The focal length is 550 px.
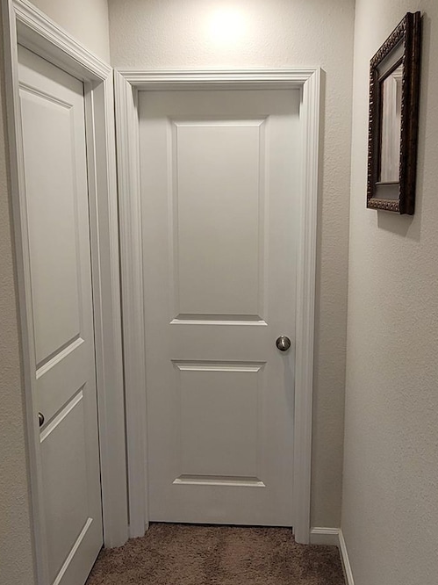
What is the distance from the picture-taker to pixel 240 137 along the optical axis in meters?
2.32

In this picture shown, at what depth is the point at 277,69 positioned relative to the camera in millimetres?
2174

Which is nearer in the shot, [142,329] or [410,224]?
[410,224]

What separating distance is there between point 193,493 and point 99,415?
63cm

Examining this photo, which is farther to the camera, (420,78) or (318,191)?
(318,191)

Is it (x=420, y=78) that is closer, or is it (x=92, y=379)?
(x=420, y=78)

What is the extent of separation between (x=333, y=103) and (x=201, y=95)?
551 millimetres

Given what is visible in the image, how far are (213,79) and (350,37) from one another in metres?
0.56

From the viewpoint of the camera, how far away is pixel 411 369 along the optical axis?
1259 millimetres

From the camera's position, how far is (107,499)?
7.90 feet

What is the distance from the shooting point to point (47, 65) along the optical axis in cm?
178

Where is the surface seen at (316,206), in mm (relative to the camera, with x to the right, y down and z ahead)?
(398, -349, 2222)

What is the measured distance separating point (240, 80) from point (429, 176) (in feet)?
4.25

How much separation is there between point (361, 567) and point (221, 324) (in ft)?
3.60

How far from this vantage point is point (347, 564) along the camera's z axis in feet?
7.24

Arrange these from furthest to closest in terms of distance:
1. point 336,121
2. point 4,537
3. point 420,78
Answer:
point 336,121 → point 4,537 → point 420,78

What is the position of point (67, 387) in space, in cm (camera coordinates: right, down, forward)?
(-54, 34, 199)

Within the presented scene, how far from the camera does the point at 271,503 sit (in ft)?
8.42

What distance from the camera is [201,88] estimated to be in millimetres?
2270

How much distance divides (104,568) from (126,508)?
0.85ft

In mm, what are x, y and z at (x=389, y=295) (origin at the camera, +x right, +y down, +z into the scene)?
(472, 8, 1504)

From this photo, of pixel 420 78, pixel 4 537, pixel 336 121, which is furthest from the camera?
pixel 336 121

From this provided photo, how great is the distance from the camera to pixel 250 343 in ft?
8.05
